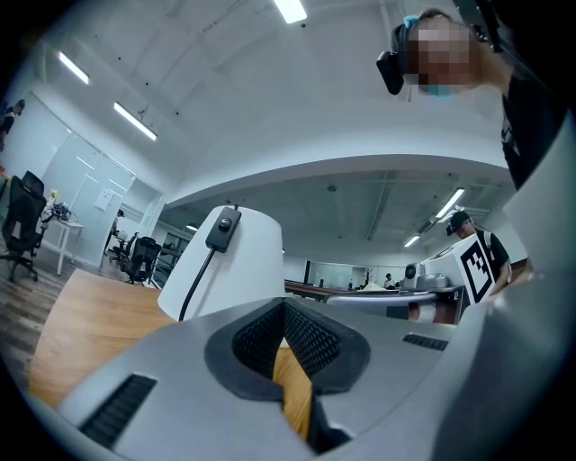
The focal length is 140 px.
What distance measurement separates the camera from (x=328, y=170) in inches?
53.51

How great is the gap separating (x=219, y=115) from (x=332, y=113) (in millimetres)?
2152

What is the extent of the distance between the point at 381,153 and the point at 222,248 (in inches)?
60.01

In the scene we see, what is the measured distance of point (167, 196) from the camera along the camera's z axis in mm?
2833

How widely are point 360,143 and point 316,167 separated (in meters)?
0.551

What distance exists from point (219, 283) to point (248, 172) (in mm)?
1827

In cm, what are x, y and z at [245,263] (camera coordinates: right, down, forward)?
(-5.2, 4.2, 16.3)

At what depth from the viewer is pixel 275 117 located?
6.711ft

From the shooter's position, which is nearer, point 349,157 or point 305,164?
point 349,157

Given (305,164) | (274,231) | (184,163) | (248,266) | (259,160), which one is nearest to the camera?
(248,266)

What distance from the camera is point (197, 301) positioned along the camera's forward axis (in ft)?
0.400

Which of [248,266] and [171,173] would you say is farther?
[171,173]

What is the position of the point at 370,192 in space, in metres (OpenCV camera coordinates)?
(1.946, -0.890, 2.822)

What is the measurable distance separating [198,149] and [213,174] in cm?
150.5

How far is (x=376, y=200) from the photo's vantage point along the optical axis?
9.842ft

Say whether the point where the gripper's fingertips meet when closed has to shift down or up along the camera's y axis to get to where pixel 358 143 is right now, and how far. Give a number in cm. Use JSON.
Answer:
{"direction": "up", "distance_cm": 97.9}

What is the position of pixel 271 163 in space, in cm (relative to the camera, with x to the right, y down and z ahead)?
(-19.5, -83.5, 158.6)

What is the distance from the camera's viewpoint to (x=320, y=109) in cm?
168.1

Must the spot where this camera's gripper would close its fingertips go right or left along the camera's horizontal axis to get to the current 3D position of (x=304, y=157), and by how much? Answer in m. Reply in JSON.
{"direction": "right", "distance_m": 0.189}

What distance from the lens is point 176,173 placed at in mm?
3019

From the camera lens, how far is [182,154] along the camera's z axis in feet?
9.558

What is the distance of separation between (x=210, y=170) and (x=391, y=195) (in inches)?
162.29

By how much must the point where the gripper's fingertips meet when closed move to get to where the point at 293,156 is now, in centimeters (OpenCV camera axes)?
(7.3, -92.8, 137.3)

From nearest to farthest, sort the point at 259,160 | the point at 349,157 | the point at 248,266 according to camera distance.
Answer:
the point at 248,266 < the point at 349,157 < the point at 259,160

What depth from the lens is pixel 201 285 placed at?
0.430 ft

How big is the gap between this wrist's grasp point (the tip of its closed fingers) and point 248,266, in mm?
78

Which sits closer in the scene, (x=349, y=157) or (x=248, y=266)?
(x=248, y=266)
